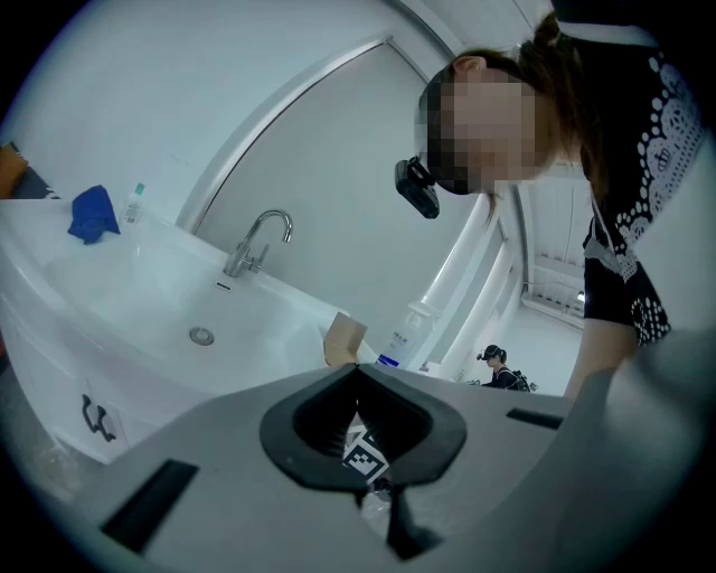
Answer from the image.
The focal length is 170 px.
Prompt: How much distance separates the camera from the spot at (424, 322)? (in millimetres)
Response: 408 mm

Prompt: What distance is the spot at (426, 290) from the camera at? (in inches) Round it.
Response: 55 in

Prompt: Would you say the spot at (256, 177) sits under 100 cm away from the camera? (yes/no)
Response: yes

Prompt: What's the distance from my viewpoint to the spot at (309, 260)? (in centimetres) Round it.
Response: 83 cm

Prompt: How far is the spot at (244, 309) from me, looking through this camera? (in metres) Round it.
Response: 0.47 m

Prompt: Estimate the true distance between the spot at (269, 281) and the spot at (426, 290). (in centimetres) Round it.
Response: 124 cm

